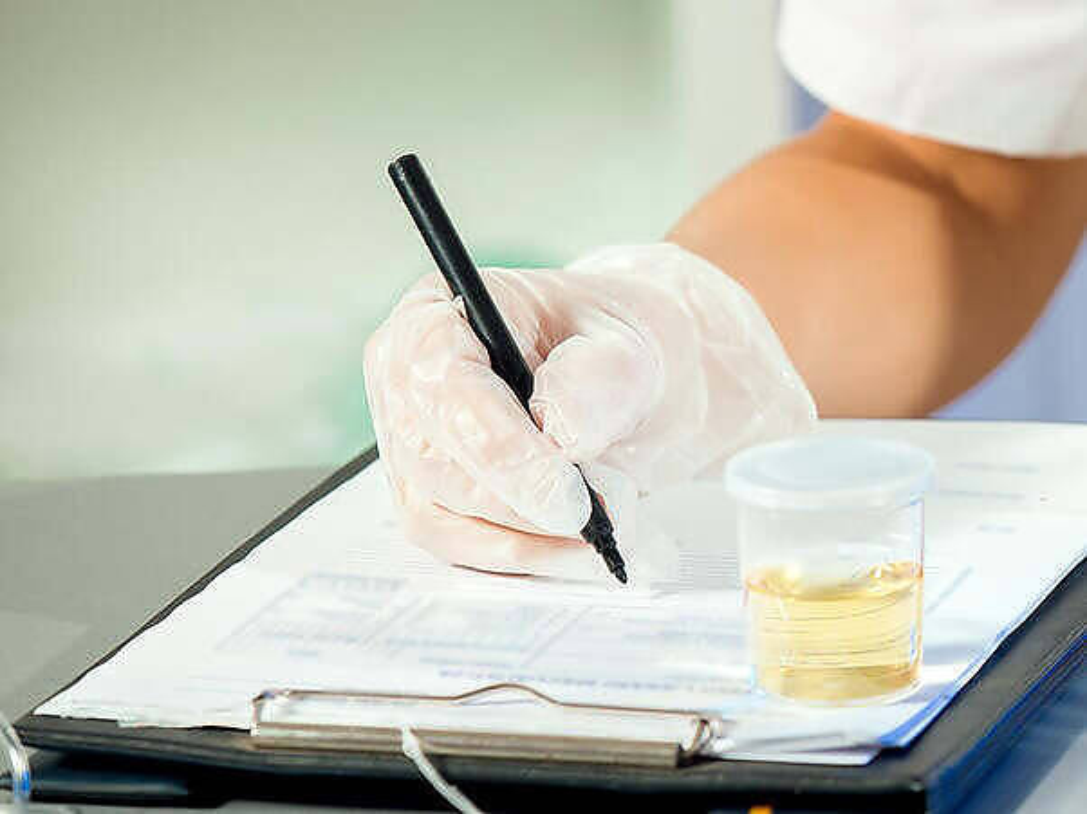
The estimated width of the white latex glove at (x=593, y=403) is 0.10 m.
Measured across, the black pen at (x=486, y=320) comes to 0.01 m.
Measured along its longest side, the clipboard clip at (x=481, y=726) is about 0.12 m.
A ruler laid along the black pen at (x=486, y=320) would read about 0.15 m.
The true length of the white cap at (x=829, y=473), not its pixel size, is 0.05 m.
